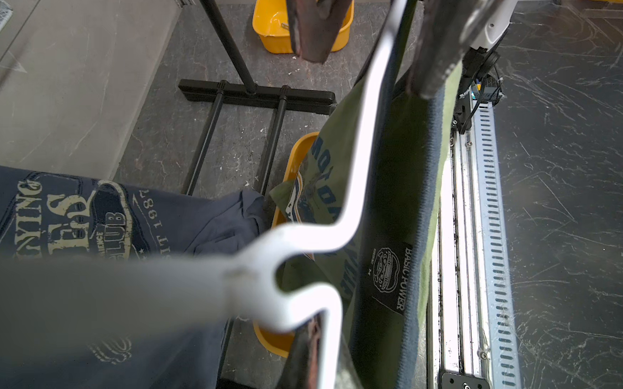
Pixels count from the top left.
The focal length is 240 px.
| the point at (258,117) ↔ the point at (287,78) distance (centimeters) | 12.4 |
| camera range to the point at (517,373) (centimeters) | 37.1 |
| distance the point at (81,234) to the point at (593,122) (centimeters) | 86.4 |
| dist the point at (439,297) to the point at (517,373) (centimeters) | 13.9 |
